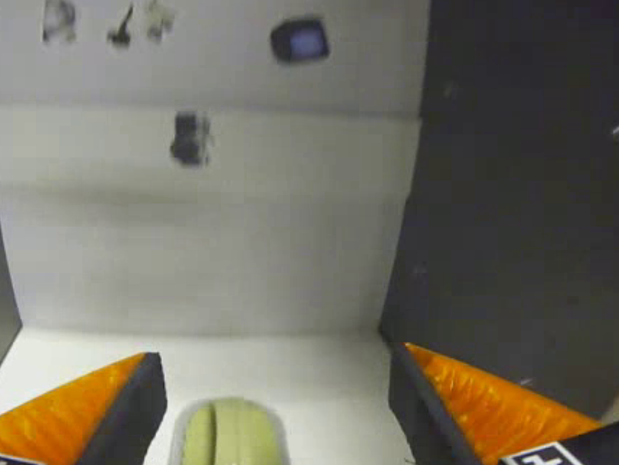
Query: Depth reading at the spot at <0, 181>? A rough figure will do. Tell me briefly.
Result: About 31 cm from the camera.
Query: what is the distance from camera to the spot at <313, 370> minus the distance to the spot at <611, 260>
A rough figure will do. Tell me briefly.
Result: About 20 cm further away.
Query: the spot at <22, 230> vs the spot at <518, 302>, which is further away
Answer in a sentence.
Result: The spot at <22, 230>, it's more distant.
Query: Please tell me the depth of the spot at <598, 208> as seen from the camera. A rough figure will do. Tell me briefly.
Result: Roughly 19 cm.
Query: Estimate depth: the spot at <347, 65>. A rough figure will do. Tell me briefly.
Result: 34 cm or so.
